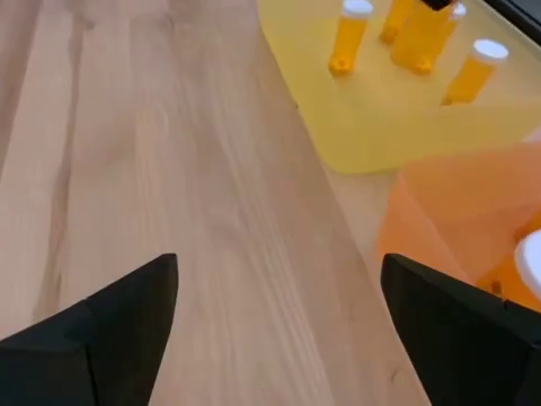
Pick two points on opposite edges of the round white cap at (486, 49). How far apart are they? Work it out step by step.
True span ≈ 2.5 cm
Endpoints: (474, 45), (506, 58)
Span in the image = √((506 - 474)² + (58 - 45)²) = 35 px
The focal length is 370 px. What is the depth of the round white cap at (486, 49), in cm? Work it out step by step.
Depth = focal length · true span / span in the image = 370 · 2.5 / 35 = 26.4 cm
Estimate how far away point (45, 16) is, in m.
0.388
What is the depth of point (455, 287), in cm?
8.0
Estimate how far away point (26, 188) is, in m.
0.253
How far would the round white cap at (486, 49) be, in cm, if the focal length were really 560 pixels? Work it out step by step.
Depth = focal length · true span / span in the image = 560 · 2.5 / 35 = 40.0 cm
